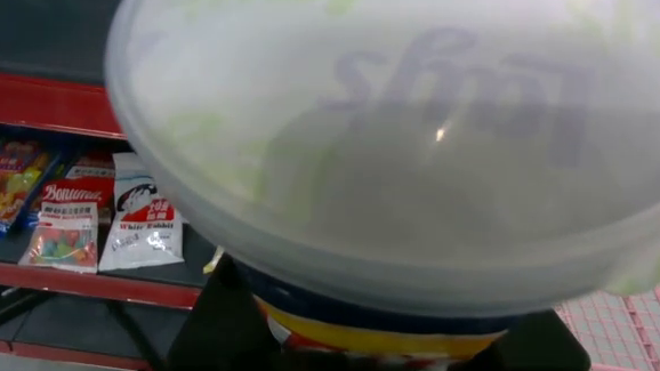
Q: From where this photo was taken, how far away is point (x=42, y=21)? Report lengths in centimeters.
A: approximately 32.6 cm
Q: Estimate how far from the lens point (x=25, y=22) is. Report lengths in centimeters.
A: approximately 32.3 cm
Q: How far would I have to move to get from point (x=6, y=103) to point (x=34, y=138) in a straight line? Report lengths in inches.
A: approximately 22.0 in
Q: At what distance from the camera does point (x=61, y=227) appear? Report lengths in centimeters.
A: approximately 63.2 cm
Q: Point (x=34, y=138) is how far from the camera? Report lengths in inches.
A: approximately 28.9 in
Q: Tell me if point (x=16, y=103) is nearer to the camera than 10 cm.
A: no
